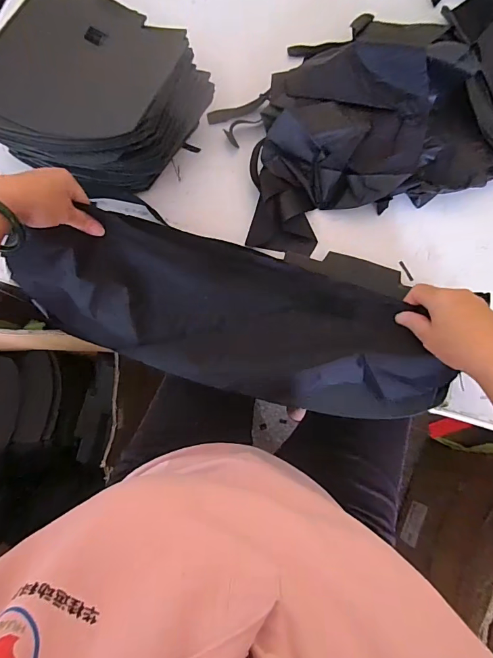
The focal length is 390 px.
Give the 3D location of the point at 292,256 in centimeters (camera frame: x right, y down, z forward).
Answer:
(5.9, -9.5, 49.6)

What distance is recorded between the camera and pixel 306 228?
514 mm

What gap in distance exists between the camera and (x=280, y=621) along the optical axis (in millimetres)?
214

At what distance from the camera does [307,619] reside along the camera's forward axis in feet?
0.719

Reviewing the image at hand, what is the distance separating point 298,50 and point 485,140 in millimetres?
299

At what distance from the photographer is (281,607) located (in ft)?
0.729

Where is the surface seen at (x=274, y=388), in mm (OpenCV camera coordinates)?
(33, 71, 476)

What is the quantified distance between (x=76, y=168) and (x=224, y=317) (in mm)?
274

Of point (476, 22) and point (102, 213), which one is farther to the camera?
point (476, 22)

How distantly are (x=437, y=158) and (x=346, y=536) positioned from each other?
1.539 feet

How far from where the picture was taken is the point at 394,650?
0.217 meters

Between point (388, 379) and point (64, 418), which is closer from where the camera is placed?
point (388, 379)

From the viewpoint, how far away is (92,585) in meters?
0.211

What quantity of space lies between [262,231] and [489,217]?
0.986ft

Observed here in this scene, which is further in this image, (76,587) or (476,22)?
(476,22)

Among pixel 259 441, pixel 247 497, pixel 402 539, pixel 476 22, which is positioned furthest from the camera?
pixel 259 441

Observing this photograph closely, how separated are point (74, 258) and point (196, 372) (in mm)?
202

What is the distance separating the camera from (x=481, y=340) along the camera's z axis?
0.358m

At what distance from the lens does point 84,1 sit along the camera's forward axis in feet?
1.501

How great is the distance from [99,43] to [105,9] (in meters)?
0.042

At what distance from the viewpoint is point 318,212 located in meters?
0.522

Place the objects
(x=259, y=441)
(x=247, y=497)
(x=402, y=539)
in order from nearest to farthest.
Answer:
(x=247, y=497), (x=402, y=539), (x=259, y=441)

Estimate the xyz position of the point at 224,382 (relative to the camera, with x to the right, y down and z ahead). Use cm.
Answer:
(-2.8, 6.3, 47.5)
